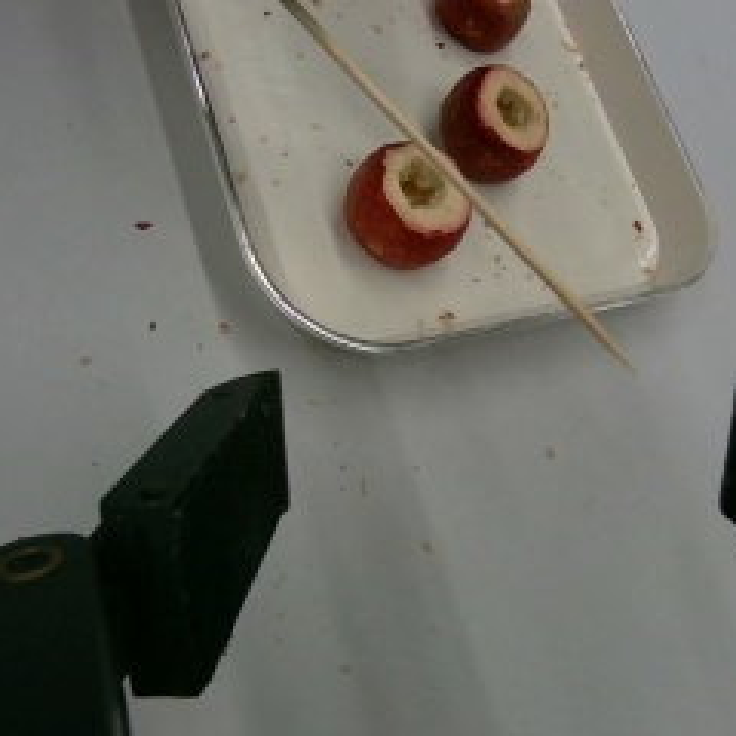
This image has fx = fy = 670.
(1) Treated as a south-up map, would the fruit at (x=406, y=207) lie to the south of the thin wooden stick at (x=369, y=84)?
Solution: no
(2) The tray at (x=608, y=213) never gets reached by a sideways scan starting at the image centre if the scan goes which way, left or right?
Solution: left
